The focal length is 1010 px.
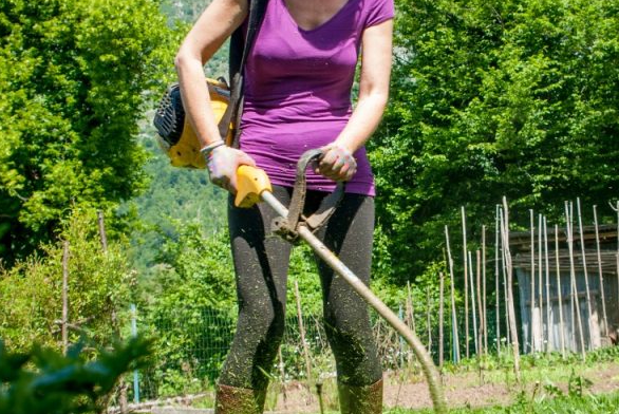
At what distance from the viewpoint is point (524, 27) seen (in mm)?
24252

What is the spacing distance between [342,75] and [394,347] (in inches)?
489

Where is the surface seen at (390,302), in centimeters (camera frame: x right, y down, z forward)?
(166, 196, 2067)

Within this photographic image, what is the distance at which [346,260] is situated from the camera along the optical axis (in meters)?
2.99

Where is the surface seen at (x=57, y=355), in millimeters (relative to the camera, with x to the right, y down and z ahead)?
(-183, 108, 747)

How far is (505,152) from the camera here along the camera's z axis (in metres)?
24.1

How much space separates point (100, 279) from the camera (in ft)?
44.9

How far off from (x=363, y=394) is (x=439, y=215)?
2207cm

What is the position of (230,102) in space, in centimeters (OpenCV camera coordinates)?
(-23, -31, 300)

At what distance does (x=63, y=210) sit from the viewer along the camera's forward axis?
850 inches

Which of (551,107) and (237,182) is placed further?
(551,107)

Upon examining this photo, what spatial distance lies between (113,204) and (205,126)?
1980cm

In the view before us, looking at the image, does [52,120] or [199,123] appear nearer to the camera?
[199,123]

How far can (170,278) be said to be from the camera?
2399 cm

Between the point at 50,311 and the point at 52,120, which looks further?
the point at 52,120

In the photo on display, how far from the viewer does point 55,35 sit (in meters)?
22.6

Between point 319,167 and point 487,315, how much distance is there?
22.8 metres

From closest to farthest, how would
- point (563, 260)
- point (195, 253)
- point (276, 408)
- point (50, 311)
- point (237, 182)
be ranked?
1. point (237, 182)
2. point (276, 408)
3. point (50, 311)
4. point (563, 260)
5. point (195, 253)

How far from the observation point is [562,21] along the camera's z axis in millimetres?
24195

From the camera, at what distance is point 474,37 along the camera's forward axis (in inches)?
1006

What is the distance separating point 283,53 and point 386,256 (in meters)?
22.9

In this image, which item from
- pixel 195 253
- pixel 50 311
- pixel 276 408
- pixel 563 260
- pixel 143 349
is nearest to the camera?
pixel 143 349

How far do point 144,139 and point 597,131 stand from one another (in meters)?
11.8
